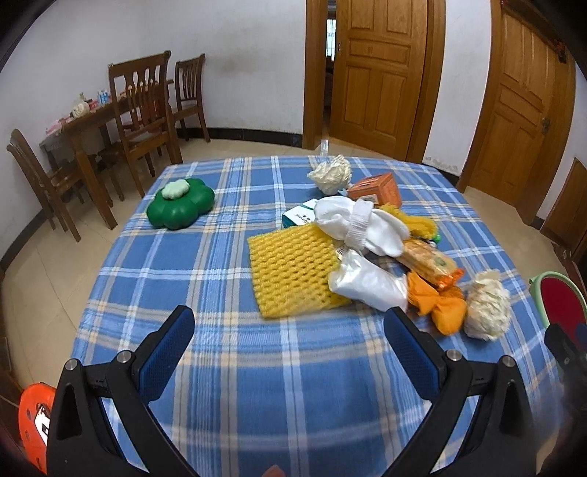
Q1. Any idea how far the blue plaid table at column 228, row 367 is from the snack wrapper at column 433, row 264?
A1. About 20 cm apart.

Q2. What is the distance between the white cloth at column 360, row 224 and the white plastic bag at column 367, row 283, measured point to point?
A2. roughly 5 cm

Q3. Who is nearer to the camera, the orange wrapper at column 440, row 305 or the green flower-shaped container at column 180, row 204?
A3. The orange wrapper, I think.

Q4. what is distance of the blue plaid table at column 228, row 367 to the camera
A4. Approximately 15 cm.

